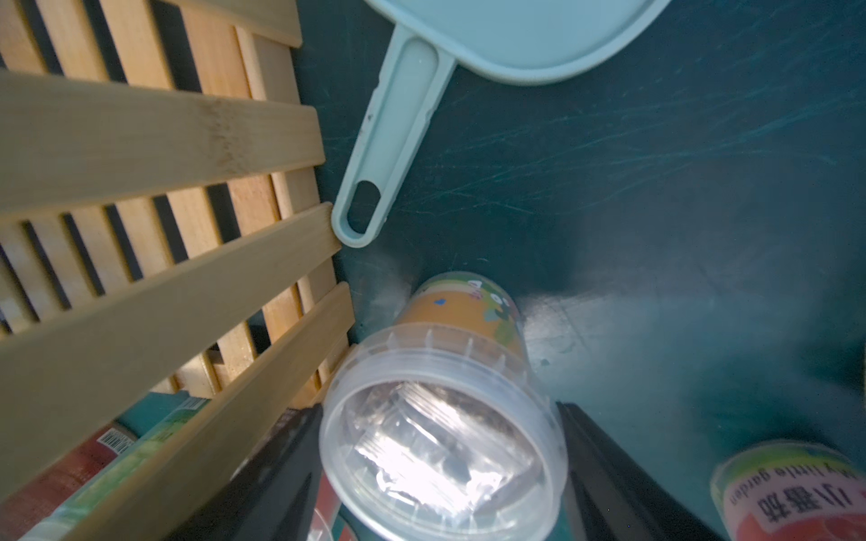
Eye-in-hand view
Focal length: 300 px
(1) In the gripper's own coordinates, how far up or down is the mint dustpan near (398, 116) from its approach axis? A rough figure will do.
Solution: 3 inches up
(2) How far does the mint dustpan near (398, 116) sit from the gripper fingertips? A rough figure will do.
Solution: 4 inches
